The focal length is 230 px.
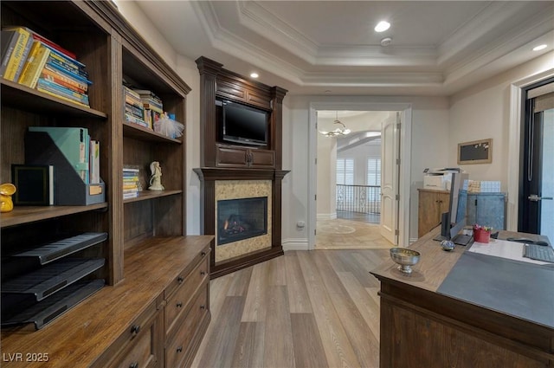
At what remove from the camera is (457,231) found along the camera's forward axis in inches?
67.0

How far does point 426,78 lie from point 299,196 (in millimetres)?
2666

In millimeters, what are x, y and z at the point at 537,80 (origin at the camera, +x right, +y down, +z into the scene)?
(3041, -1204, 2643)

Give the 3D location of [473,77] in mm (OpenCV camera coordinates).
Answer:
(2724, -1479, 3141)

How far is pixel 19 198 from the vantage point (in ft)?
3.15

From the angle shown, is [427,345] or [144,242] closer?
[427,345]

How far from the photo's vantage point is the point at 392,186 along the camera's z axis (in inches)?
168

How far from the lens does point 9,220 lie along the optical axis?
0.71m

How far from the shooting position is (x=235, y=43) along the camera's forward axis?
2.57 meters

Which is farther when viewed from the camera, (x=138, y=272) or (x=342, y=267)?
(x=342, y=267)

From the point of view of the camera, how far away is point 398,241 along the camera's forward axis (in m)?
4.13

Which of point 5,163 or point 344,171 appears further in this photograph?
point 344,171

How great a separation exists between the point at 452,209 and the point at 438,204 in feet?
6.72

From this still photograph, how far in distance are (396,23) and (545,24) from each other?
4.39ft

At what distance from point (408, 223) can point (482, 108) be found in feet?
6.67

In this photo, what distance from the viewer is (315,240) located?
4250mm

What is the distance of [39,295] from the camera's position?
2.61 ft

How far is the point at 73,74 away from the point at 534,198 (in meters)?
4.42

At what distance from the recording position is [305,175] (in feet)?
12.8

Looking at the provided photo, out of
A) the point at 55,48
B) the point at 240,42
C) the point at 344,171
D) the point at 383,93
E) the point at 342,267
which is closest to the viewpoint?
the point at 55,48

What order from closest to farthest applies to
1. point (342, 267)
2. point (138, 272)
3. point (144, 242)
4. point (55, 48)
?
point (55, 48), point (138, 272), point (144, 242), point (342, 267)

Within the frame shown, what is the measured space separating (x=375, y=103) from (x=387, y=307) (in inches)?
140

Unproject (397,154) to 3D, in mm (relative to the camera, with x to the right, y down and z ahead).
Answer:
(2187, -533, 4094)
